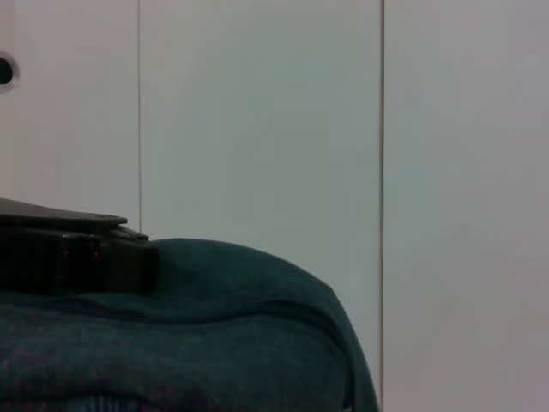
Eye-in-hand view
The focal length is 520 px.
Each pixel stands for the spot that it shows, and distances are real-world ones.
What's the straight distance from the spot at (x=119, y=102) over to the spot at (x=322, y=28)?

34.6 centimetres

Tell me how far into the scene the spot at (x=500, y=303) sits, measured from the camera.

40.1 centimetres

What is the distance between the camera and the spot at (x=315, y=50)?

50.9 centimetres

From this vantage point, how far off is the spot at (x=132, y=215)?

71.0 centimetres

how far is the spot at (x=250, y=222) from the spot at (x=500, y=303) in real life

26.9 centimetres

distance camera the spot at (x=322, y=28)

50.3 centimetres

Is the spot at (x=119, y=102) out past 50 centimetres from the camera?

yes

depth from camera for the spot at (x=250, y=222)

56.9 centimetres

